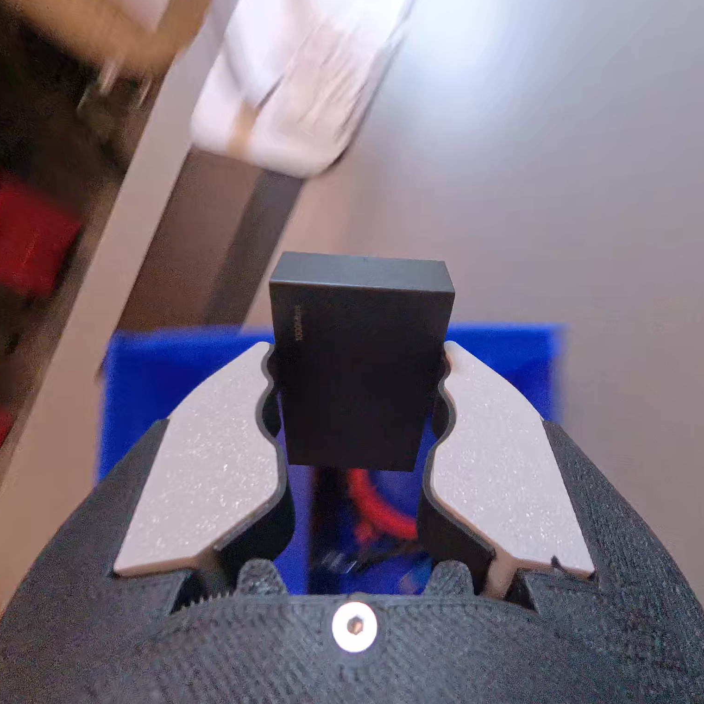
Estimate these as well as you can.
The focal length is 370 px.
Q1. Give me the range from the camera to the spot at 362,184.
A1. The depth is 33.2 cm.

Q2. Give me the range from the camera to the spot at 157,57.
A2. The depth is 19.9 cm.

Q3. Give me the range from the camera to the spot at 524,4.
A3. The depth is 30.9 cm.

Q4. Give me the range from the camera to the spot at 646,118.
A4. The depth is 27.6 cm.

Q5. Give me the range from the camera to the spot at 595,358.
A5. The depth is 26.7 cm.

